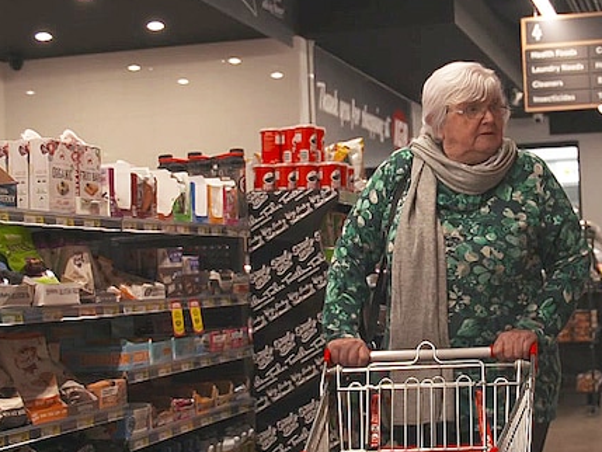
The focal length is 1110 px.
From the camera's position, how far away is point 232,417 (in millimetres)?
4708

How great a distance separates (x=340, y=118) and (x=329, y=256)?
475cm

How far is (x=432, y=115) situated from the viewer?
314 centimetres

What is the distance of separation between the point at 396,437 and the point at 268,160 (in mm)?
2434

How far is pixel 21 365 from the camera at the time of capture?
3.51 metres

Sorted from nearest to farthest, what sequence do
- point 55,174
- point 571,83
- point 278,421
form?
point 55,174 < point 278,421 < point 571,83

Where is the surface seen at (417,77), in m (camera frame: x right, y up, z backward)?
(1.16, 1.47, -10.98)

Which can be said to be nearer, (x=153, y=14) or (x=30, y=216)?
(x=30, y=216)

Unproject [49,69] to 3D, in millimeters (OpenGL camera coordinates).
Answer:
(-1823, 1142, -8364)

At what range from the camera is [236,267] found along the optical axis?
4750 mm

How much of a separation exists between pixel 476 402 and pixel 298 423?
180 cm

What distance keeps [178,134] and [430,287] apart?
17.7 ft

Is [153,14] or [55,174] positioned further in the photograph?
[153,14]

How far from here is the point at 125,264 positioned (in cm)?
434

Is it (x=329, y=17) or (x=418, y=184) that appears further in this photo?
(x=329, y=17)

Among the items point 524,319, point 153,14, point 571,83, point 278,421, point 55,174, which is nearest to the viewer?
point 524,319

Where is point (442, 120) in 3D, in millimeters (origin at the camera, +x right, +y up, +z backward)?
(403, 302, -3128)

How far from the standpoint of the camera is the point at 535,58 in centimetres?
990

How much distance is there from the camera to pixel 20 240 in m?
3.54

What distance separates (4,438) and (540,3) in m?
6.85

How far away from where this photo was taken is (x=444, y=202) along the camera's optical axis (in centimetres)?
308

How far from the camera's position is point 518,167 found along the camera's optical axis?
3.11 m

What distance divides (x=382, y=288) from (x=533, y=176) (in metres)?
0.56
